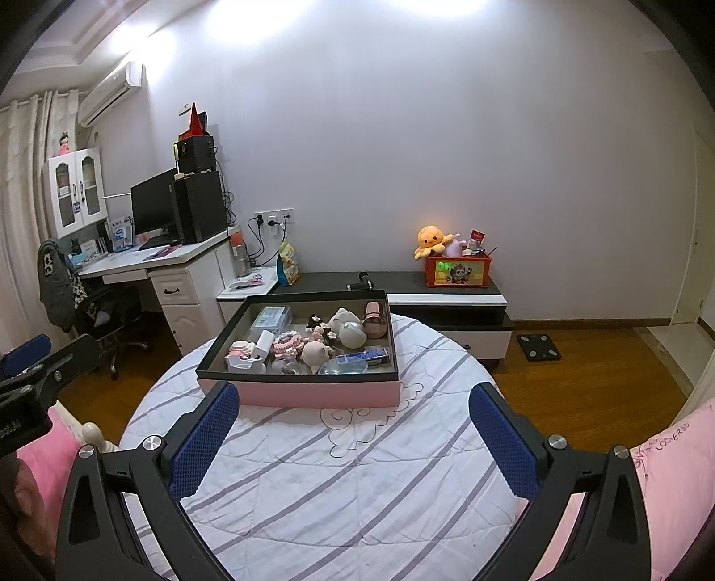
- So which is further, the round striped quilted tabletop at (340, 483) or the white egg-shaped toy at (351, 333)?
- The white egg-shaped toy.
- Please compare pixel (115, 287) and pixel (240, 361) and say which is nearer to the camera.
- Pixel (240, 361).
- What's the range from the camera to pixel (412, 224)? I need it in inches. No need to be exact.
- Approximately 56 inches.
- How far would I have to move to get from the white egg-shaped toy at (351, 333) to the round striped quilted tabletop at (340, 483) in a straight line? I need it in inches. No need to be exact.
- Approximately 9 inches.
- If I'm looking through this camera, how far away is pixel (231, 224)? I need it in inches. No need to be exact.
- Approximately 60 inches.
- Guess how far pixel (285, 106) is from the lens. I need it in inches. No need to be exact.
- Approximately 46 inches.
- What depth does the camera see pixel (231, 90) at? I need it in inches. No need to be exact.
- Approximately 44 inches.
